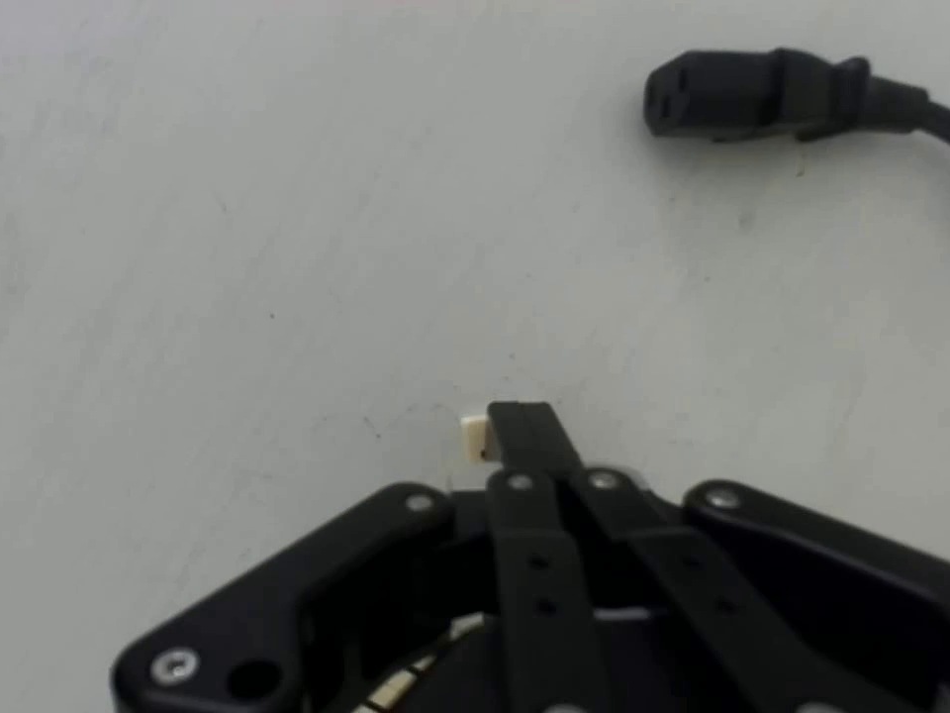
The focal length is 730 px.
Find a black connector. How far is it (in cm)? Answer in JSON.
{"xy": [721, 95], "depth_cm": 15.5}
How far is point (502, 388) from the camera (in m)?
0.177
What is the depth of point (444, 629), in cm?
12.5
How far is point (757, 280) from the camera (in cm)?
17.7
